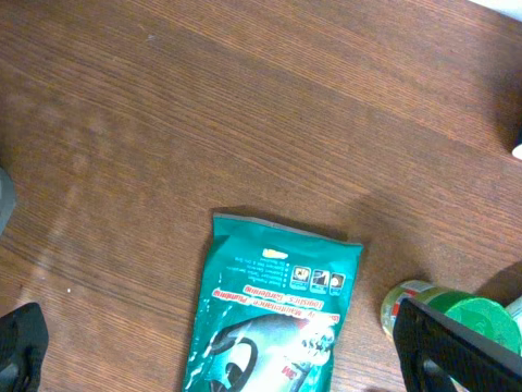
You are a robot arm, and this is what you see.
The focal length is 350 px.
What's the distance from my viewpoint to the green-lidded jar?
25.8 centimeters
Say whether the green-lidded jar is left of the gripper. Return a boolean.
false
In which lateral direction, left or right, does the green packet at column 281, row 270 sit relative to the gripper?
right
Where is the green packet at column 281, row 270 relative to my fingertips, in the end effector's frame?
right 5.2 centimeters, down 12.5 centimeters and forward 18.3 centimeters
